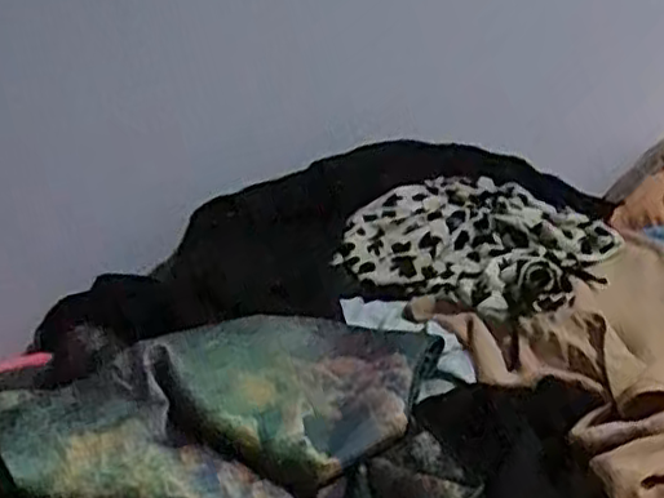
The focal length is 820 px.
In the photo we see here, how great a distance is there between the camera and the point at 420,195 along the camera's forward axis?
0.858 meters

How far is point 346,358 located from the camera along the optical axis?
62.9 centimetres

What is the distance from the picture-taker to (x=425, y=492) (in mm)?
486

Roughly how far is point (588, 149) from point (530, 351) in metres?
0.783

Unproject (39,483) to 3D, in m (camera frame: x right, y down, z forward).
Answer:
(-0.179, 0.143, 0.494)

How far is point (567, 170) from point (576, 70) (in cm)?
19.0

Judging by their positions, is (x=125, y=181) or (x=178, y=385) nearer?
(x=178, y=385)

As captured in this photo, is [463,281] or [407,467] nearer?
[407,467]

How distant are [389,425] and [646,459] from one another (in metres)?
0.159

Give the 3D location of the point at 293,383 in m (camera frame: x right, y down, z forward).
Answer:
(-0.027, 0.097, 0.585)

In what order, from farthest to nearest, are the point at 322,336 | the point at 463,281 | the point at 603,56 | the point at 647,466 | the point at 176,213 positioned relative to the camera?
the point at 603,56 → the point at 176,213 → the point at 463,281 → the point at 322,336 → the point at 647,466

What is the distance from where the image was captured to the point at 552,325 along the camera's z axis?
25.80 inches

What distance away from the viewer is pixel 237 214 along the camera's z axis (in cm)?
89.6

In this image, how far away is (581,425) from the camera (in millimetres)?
550

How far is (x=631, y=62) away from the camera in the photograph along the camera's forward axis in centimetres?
127.8

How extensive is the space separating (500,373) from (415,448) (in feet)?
0.461

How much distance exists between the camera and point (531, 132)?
125.1cm

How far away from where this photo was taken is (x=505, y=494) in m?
0.476

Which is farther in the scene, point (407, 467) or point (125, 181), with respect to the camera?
point (125, 181)

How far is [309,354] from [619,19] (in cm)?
83.8

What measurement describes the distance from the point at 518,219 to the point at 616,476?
0.364m

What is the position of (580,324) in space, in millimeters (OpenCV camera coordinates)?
(195, 59, 641)

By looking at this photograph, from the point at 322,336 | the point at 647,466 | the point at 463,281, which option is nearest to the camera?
the point at 647,466
